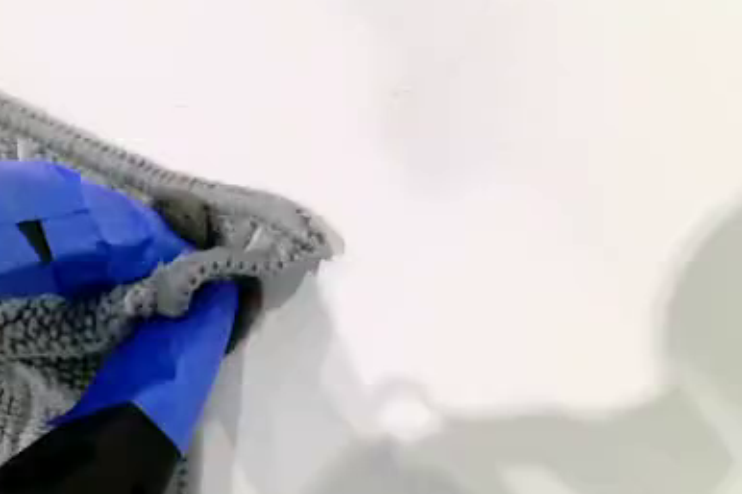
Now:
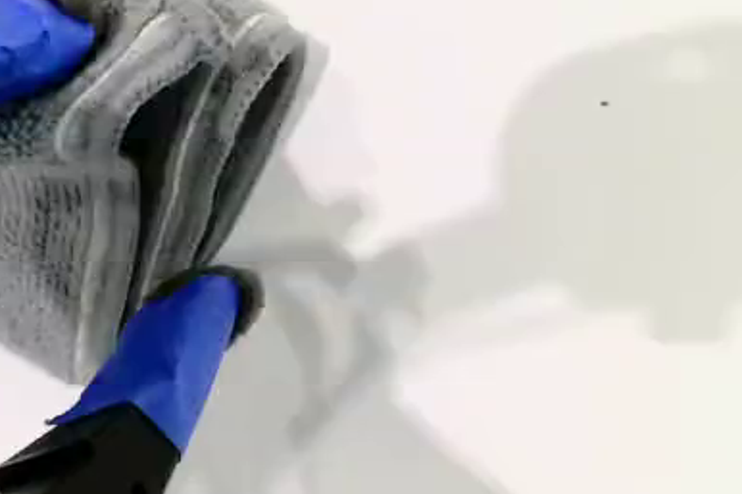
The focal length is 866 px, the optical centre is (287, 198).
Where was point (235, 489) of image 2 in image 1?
out of view
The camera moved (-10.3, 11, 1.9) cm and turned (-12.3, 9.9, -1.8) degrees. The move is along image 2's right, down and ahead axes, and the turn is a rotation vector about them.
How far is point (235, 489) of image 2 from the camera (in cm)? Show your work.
Match in image 1: out of view, so can't triangulate
Depth by eye ≈ 18.9 cm
